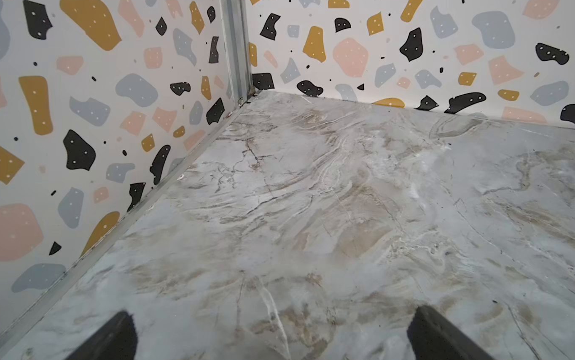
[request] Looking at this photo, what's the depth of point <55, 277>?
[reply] 28.9 cm
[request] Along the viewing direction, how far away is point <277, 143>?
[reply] 38.9 cm
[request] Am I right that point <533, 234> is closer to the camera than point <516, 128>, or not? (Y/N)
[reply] Y
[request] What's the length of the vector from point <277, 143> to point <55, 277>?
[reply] 28.7 cm
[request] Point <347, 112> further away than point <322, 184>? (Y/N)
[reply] Y
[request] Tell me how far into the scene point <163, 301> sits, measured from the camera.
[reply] 22.5 cm
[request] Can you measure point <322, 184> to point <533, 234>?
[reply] 19.3 cm
